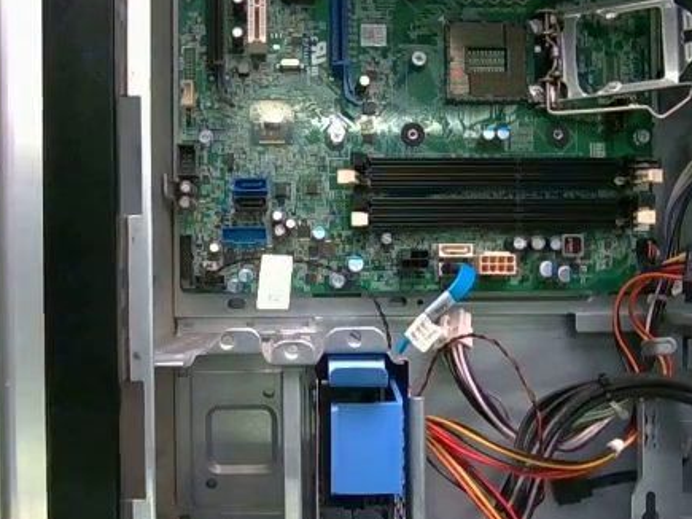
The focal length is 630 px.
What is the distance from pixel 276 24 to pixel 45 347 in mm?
226

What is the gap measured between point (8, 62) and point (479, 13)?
0.25 metres

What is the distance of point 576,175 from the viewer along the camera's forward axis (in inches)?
12.92

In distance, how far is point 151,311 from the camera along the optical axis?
16.7cm

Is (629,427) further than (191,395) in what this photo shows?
No

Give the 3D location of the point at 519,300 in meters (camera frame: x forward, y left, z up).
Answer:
(0.339, -0.092, -0.022)

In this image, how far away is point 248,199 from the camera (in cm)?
31.6

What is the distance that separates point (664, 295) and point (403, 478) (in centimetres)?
19.8

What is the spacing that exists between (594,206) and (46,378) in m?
0.27

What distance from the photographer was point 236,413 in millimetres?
329

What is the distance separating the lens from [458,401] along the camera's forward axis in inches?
13.06

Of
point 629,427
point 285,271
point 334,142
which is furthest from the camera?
point 334,142

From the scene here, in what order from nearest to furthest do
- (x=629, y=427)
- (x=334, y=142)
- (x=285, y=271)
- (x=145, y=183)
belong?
(x=145, y=183) < (x=285, y=271) < (x=629, y=427) < (x=334, y=142)

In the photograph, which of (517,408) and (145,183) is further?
(517,408)

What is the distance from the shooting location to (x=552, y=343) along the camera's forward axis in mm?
340

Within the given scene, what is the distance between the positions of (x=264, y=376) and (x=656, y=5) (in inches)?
10.65

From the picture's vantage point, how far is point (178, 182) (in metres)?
0.32

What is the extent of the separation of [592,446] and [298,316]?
0.17 m

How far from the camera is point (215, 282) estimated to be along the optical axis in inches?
12.26

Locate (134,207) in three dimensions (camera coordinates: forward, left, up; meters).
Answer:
(0.168, 0.057, 0.014)

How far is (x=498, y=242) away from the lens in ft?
1.08

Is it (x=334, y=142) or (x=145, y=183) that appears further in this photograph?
(x=334, y=142)

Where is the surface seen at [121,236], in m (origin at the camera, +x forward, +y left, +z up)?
(0.165, 0.060, 0.006)
